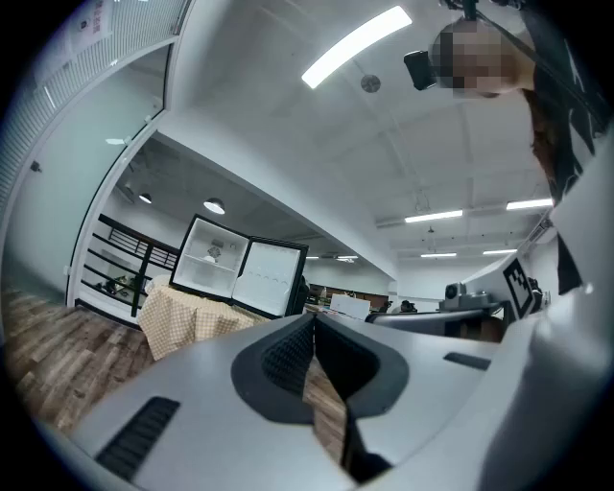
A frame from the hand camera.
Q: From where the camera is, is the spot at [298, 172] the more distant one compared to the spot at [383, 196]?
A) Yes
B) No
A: B
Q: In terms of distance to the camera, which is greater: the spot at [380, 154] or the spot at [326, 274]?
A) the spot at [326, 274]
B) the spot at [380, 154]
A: A
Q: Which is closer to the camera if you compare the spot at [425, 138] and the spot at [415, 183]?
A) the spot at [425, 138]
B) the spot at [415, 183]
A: A
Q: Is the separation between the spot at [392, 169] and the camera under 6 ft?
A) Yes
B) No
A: B
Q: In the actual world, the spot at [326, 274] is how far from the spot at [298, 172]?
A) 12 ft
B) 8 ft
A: A
